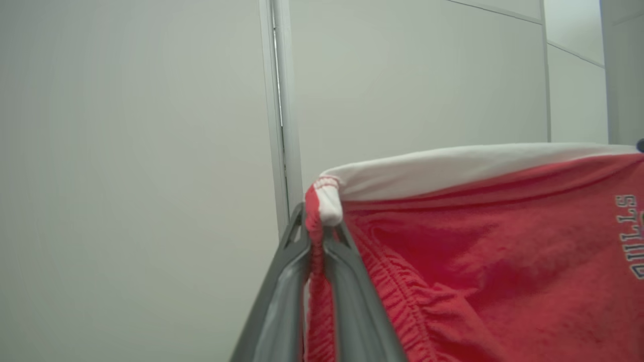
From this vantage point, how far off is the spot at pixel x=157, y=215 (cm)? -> About 49.2 centimeters
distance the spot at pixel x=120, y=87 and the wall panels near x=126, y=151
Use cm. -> About 12.4 centimeters
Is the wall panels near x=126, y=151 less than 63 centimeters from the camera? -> Yes
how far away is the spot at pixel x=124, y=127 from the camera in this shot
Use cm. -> About 46.3 centimeters
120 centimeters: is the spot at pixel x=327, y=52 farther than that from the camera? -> No
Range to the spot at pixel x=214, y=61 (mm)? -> About 524 millimeters
